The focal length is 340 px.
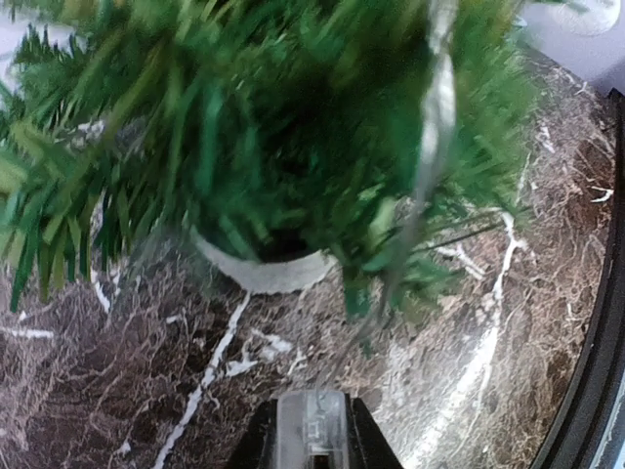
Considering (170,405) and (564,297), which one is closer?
(170,405)

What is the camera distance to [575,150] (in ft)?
0.970

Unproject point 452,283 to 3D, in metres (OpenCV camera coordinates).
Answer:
(0.105, 0.034, 0.220)

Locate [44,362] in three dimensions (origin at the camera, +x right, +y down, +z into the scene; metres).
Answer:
(-0.194, 0.094, 0.185)

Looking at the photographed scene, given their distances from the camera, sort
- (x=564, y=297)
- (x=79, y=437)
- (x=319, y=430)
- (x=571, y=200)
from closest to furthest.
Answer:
(x=319, y=430), (x=79, y=437), (x=564, y=297), (x=571, y=200)

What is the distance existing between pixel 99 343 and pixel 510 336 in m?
0.290

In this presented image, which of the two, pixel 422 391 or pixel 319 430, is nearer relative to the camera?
pixel 319 430

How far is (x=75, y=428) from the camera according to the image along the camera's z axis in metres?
0.165

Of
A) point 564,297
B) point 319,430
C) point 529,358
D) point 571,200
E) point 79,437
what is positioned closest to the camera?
point 319,430

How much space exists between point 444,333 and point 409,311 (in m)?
0.029

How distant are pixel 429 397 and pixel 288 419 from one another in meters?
0.144

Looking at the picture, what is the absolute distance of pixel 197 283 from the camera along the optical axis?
0.219m

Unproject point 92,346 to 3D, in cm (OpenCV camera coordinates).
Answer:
(-14.9, 7.8, 19.4)

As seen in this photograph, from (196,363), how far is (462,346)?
0.174 metres

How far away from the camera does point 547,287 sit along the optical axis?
8.54 inches

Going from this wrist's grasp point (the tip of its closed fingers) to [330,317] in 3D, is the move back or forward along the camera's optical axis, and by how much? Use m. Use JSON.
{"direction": "forward", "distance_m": 0.117}

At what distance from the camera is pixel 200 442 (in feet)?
0.555

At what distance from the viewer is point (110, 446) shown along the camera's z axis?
16.2cm

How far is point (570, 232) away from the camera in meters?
0.242

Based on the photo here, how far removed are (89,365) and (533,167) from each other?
0.421 meters

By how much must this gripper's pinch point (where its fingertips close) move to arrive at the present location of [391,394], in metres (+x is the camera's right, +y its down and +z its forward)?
(0.051, 0.043, 0.093)

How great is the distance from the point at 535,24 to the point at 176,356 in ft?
2.448

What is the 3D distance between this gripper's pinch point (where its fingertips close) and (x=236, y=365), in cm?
11.4

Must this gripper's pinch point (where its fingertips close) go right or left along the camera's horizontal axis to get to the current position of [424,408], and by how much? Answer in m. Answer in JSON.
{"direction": "right", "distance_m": 0.072}

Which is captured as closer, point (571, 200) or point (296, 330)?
point (296, 330)

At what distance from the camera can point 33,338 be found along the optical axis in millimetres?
193

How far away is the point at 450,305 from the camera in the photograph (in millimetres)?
213
